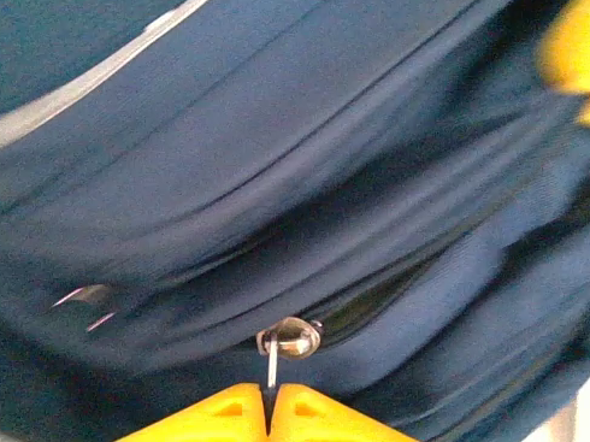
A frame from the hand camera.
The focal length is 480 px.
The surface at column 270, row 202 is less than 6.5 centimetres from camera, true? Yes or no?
No.
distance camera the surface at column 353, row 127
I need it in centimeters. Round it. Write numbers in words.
Twelve centimetres.
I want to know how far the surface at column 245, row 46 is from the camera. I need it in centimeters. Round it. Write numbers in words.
Twelve centimetres.
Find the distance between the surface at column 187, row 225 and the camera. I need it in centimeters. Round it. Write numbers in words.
Eleven centimetres.
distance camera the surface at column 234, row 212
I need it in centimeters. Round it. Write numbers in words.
Eleven centimetres.
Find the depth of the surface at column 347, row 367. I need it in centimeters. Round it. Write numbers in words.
Twelve centimetres.
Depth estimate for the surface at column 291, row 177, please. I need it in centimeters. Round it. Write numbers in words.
Eleven centimetres.
